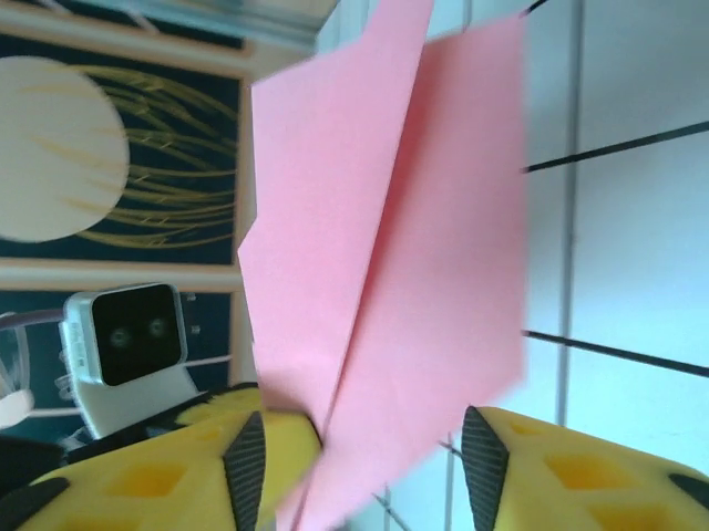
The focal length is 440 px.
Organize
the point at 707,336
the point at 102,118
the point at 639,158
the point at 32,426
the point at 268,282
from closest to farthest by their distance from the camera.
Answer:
the point at 268,282 < the point at 707,336 < the point at 639,158 < the point at 32,426 < the point at 102,118

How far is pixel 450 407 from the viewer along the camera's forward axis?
131mm

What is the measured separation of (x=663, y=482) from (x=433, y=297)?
0.073 m

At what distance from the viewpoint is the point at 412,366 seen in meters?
0.134

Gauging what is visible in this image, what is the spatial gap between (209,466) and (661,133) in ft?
0.730

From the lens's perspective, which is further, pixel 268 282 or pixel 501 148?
pixel 268 282

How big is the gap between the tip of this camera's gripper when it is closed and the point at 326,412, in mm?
61

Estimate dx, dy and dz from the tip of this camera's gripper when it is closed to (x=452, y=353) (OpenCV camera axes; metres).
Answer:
(0.027, -0.010, 0.035)

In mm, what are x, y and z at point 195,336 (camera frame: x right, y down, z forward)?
(-253, 106, 695)

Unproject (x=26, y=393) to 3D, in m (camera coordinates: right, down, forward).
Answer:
(-0.446, 0.167, 0.589)

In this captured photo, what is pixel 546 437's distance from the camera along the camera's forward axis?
0.074 m

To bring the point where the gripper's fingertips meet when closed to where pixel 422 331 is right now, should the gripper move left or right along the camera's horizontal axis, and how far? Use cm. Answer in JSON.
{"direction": "right", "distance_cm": 1.8}

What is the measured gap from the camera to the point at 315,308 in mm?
144

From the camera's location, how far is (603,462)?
0.068 m

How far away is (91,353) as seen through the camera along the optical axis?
0.184 metres

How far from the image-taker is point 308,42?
724 mm

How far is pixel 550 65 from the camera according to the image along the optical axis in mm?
253

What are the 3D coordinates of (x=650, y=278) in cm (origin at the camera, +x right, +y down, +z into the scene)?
(13.4, 0.4, 19.6)

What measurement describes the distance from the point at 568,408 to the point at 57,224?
686 millimetres

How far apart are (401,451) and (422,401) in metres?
0.021

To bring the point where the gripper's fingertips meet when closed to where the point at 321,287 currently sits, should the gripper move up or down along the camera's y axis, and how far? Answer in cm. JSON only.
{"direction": "up", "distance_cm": 2.9}

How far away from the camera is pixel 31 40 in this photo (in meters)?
0.607

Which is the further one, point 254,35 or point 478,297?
point 254,35

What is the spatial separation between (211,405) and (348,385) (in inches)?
3.13

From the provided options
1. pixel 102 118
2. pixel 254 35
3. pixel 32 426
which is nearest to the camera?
pixel 32 426

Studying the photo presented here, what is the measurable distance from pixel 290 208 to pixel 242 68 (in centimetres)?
66.9
